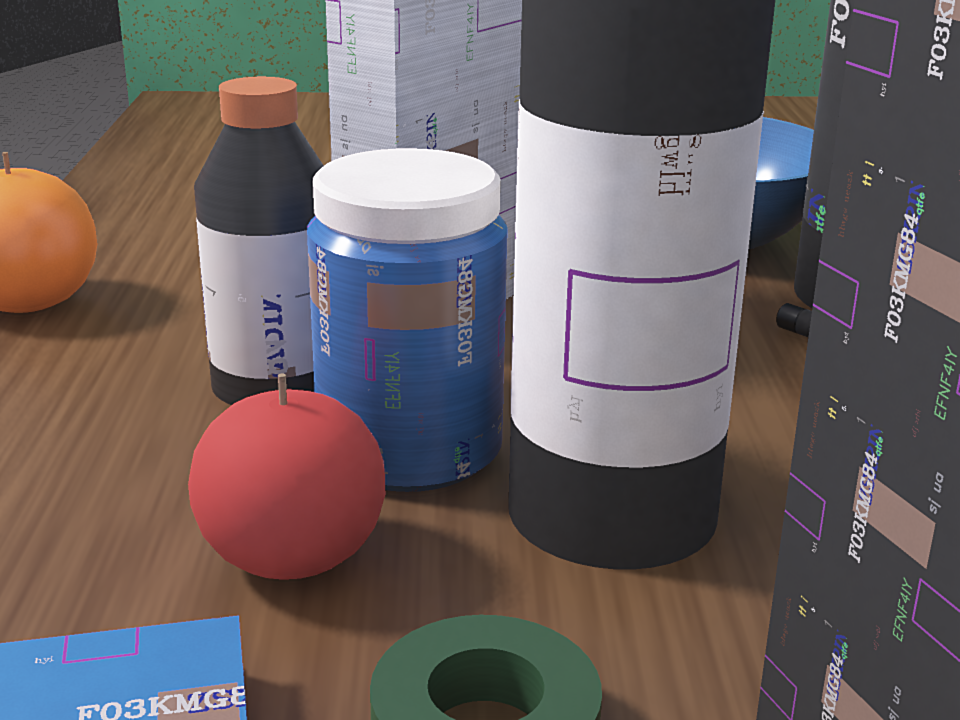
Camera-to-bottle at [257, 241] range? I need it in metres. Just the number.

0.500

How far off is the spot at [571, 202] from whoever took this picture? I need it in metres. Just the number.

0.384

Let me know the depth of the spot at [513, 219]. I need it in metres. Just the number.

0.628

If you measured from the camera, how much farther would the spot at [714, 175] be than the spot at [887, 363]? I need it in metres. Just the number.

0.091

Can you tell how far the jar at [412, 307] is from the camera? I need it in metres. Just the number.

0.437

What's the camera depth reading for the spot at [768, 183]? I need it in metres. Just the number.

0.648

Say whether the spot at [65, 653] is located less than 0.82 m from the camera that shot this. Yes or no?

Yes.

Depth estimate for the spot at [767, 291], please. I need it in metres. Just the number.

0.657

